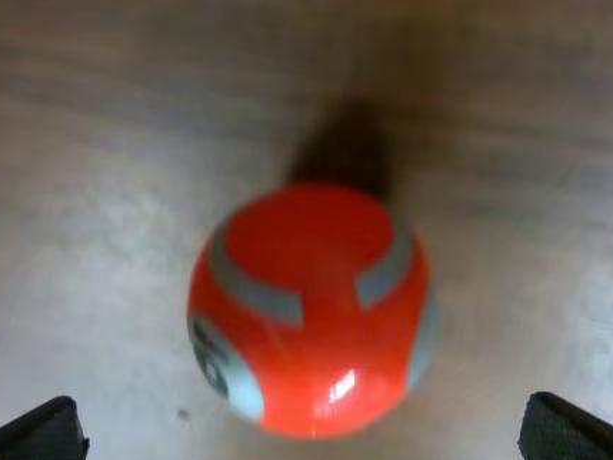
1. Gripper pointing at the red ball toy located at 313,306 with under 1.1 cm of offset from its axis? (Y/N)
N
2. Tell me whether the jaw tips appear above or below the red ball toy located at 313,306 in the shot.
below
